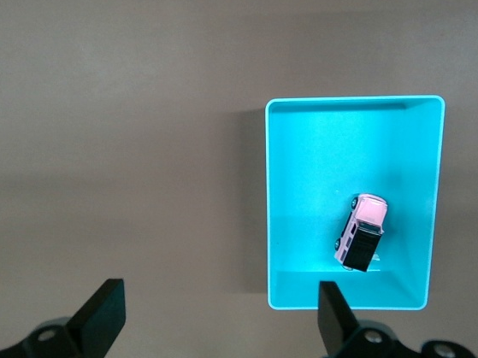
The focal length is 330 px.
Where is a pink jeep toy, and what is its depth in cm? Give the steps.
Location: (356, 245)
Edges: (347, 267), (375, 196)
Apparent span = √((375 − 347)² + (267 − 196)²) = 76 px
Actual span ≈ 12.9 cm
Depth = focal length × actual span / apparent span = 330 × 12.9 / 76 = 56.0 cm
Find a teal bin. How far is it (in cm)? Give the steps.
Location: (334, 149)
Edges: (267, 202), (435, 202)
Apparent span = 435 − 267 = 168 px
Actual span ≈ 26.2 cm
Depth = focal length × actual span / apparent span = 330 × 26.2 / 168 = 51.5 cm
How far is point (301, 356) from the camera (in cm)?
63.9
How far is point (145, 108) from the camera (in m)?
0.57
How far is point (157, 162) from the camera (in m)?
0.58
